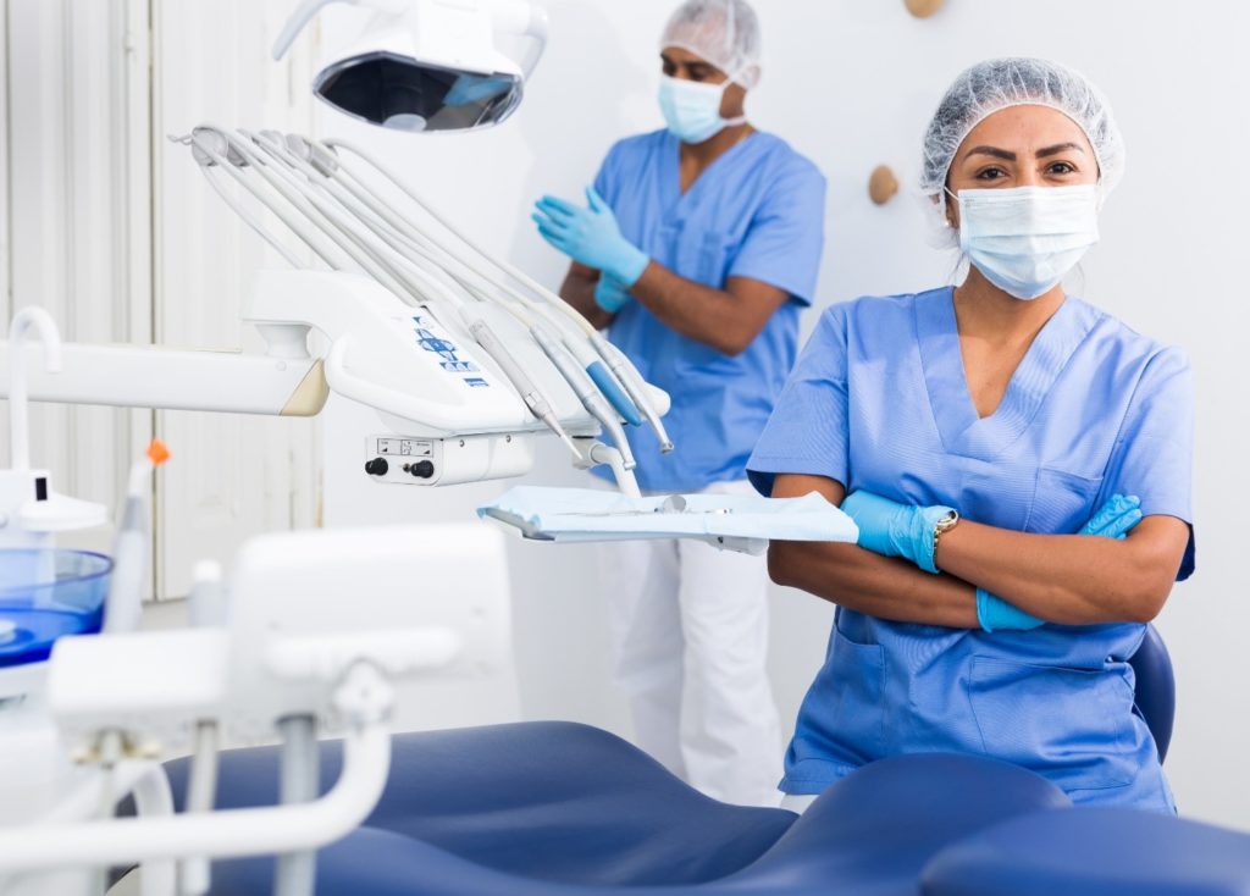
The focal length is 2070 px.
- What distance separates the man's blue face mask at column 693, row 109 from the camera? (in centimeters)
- about 327.4 cm
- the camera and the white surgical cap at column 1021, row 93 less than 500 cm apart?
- yes
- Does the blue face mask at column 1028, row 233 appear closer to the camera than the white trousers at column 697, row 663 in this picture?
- yes
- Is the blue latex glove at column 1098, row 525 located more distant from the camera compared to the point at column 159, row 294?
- no
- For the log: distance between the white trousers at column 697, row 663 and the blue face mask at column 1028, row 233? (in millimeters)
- about 1280 mm
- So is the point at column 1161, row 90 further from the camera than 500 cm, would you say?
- no
